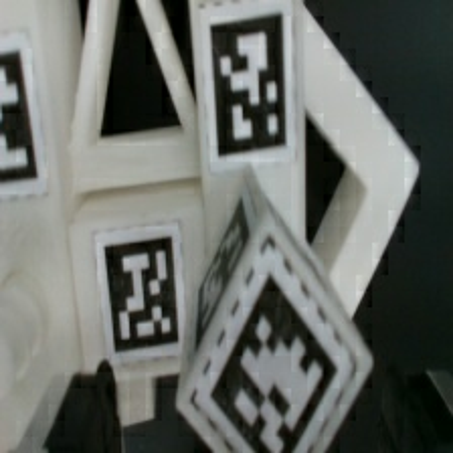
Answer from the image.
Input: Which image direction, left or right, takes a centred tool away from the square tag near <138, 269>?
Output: right
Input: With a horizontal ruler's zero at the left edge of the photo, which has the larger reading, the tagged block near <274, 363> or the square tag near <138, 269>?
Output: the tagged block
